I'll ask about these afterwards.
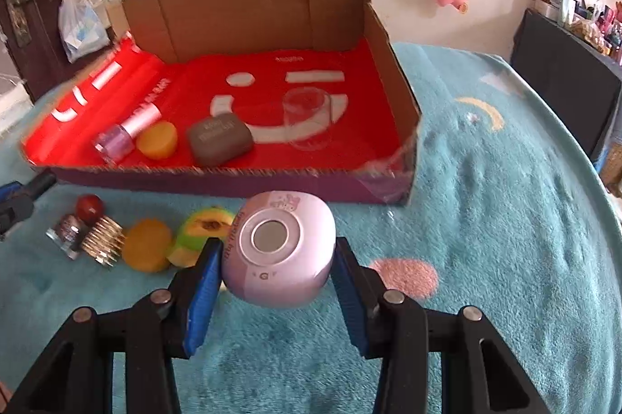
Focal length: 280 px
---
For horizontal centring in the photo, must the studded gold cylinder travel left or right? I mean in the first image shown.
Right.
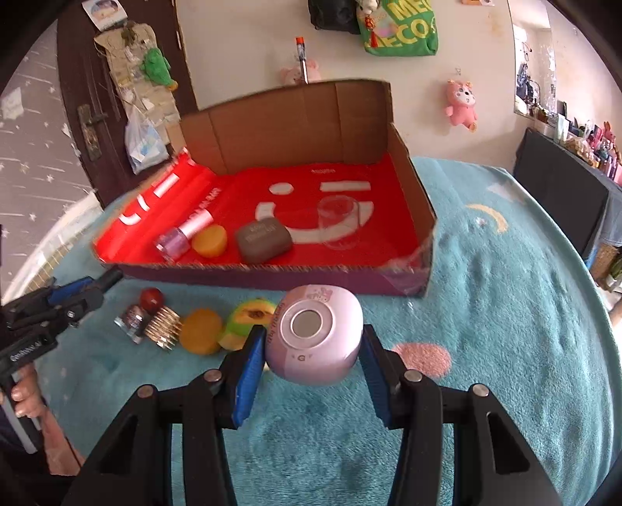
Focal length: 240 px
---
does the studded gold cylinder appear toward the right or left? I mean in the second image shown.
Left.
